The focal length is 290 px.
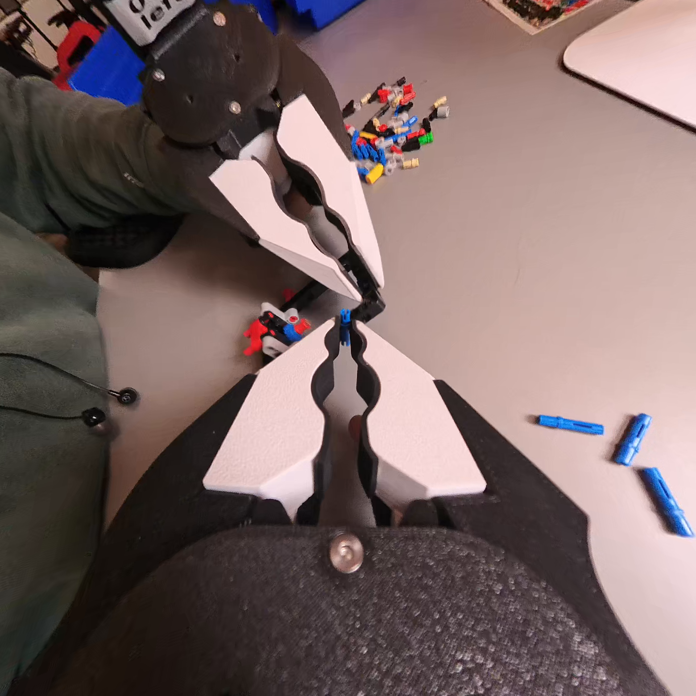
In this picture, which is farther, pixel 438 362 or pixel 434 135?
pixel 434 135

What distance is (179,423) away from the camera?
212 mm

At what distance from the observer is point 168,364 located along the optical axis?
0.240m

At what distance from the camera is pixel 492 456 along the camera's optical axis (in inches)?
2.76

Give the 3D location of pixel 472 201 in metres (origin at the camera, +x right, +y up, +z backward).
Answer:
(0.089, 0.104, -0.207)

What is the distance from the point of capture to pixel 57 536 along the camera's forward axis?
0.179m

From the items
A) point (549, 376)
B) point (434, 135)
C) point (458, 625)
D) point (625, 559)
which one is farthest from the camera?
point (434, 135)

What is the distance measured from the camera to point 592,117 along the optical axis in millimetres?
203

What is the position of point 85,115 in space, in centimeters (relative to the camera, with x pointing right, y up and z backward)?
(-23.1, 20.5, -25.7)

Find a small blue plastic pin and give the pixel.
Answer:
(344, 329)

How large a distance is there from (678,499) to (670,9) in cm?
34.2

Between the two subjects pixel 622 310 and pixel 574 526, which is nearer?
pixel 574 526

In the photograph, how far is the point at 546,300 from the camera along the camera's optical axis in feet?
0.534

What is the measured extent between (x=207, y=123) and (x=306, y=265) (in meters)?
0.085

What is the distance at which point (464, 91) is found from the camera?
0.853ft

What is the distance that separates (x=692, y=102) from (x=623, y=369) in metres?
0.186

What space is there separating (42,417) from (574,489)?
12.39 inches

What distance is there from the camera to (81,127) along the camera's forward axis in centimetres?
25.8
